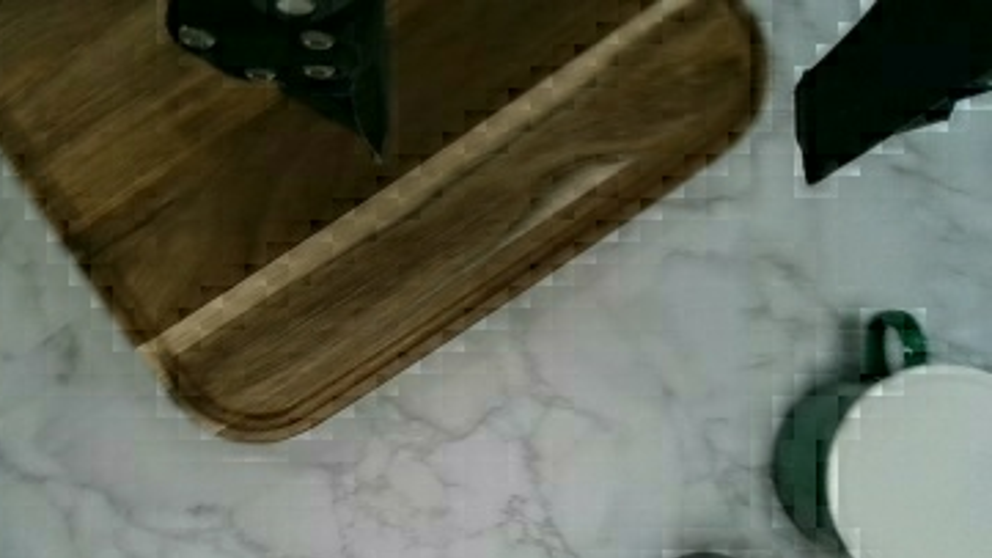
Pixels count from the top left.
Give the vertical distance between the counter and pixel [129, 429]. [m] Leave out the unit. 0.000
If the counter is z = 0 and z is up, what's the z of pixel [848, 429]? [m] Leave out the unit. 0.082
